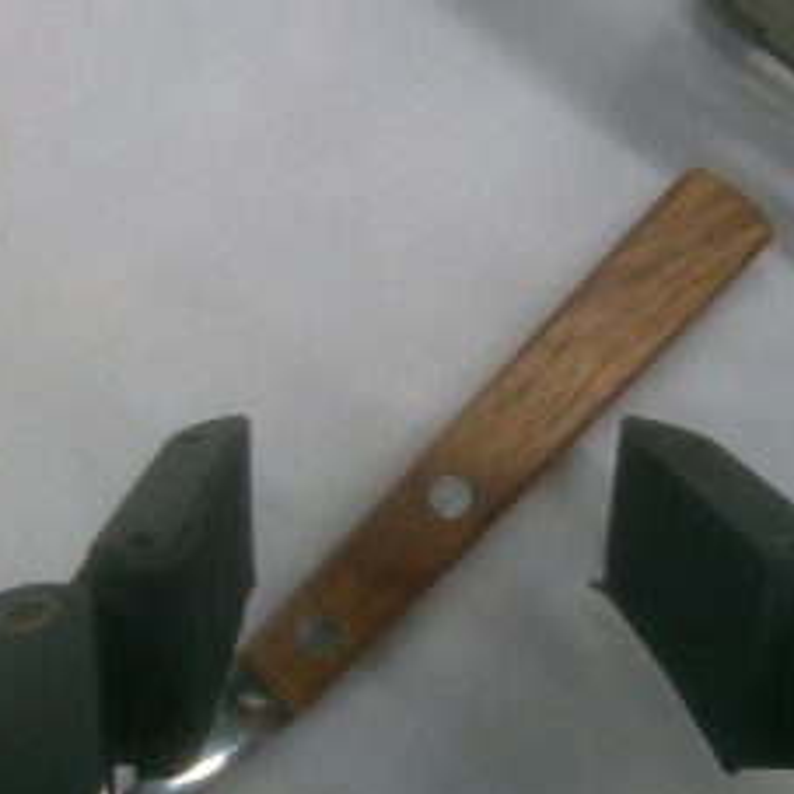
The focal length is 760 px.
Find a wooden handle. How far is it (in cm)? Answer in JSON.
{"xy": [533, 421], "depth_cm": 10.8}
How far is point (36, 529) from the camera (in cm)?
12.5
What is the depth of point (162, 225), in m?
0.126
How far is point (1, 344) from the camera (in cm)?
12.7
